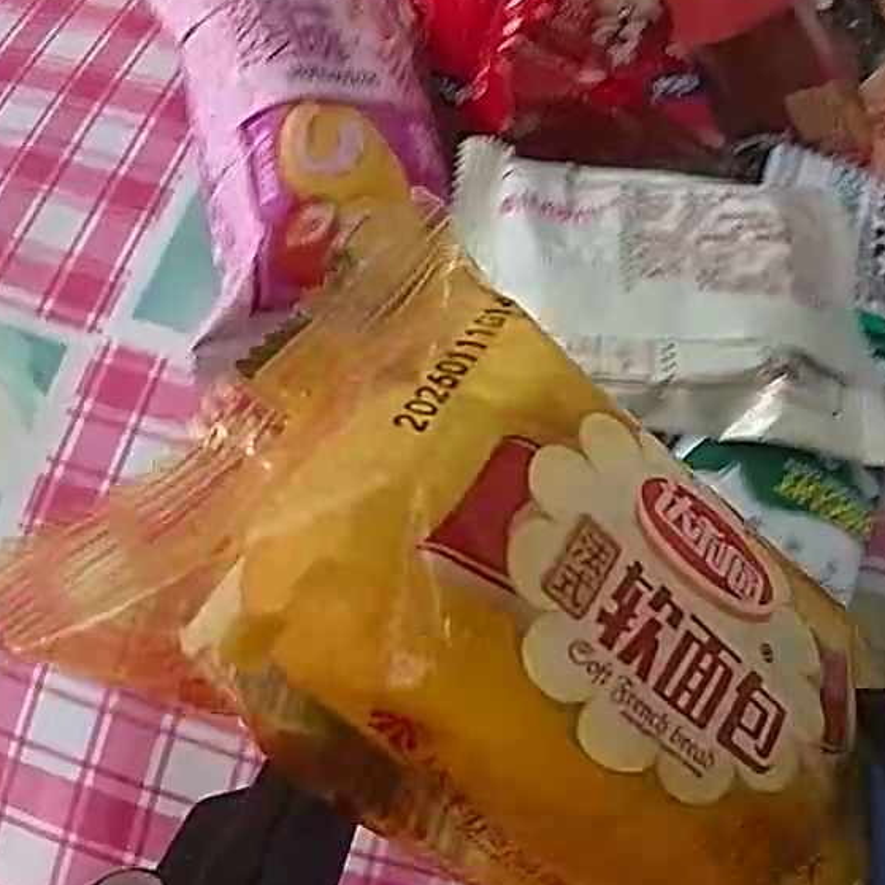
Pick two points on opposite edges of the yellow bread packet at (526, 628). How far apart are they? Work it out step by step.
Real size ≈ 4.6 cm
Edges: (407, 842), (640, 427)
Size in the image = √((640 - 407)² + (842 - 427)²) = 476 px
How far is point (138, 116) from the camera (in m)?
0.204
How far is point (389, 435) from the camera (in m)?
0.083
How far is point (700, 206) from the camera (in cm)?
18.4
